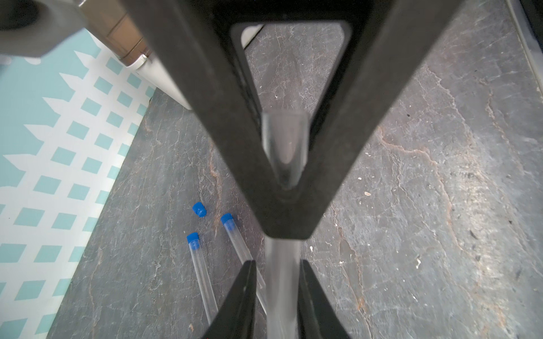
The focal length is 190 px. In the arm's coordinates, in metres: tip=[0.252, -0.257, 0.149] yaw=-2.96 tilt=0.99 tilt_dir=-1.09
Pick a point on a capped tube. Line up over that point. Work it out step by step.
Capped tube: pixel (202, 279)
Going straight down, the gripper lands at: (326, 267)
Gap right in the picture ≈ -0.172 m
Gap up in the picture ≈ -0.014 m
Picture right, in the arm's axes = (cos(yaw), sin(yaw)) = (cos(-2.96), sin(-2.96)) = (-0.984, -0.181)
Picture up, in the arm's axes = (-sin(yaw), cos(yaw)) = (0.181, -0.984)
Move = gap right · picture right + gap up · picture up = -0.172 · (-0.984, -0.181) + (-0.014) · (0.181, -0.984) = (0.167, 0.045) m
New position = tip + move = (0.252, -0.257) + (0.167, 0.045) = (0.419, -0.212) m
Distance to move = √(0.167² + 0.045²) = 0.173 m
Lined up before the move (within 0.02 m)? 0.173 ≥ 0.02, so no
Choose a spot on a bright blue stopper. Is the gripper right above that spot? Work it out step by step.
Bright blue stopper: pixel (193, 237)
Going straight down, the gripper lands at: (326, 267)
Gap right in the picture ≈ -0.190 m
Gap up in the picture ≈ 0.037 m
Picture right, in the arm's axes = (cos(yaw), sin(yaw)) = (cos(-2.96), sin(-2.96)) = (-0.984, -0.181)
Picture up, in the arm's axes = (-sin(yaw), cos(yaw)) = (0.181, -0.984)
Move = gap right · picture right + gap up · picture up = -0.190 · (-0.984, -0.181) + 0.037 · (0.181, -0.984) = (0.194, -0.002) m
New position = tip + move = (0.252, -0.257) + (0.194, -0.002) = (0.446, -0.259) m
Distance to move = √(0.194² + (-0.002)²) = 0.194 m
Lined up (within 0.02 m)? 0.194 ≥ 0.02, so no
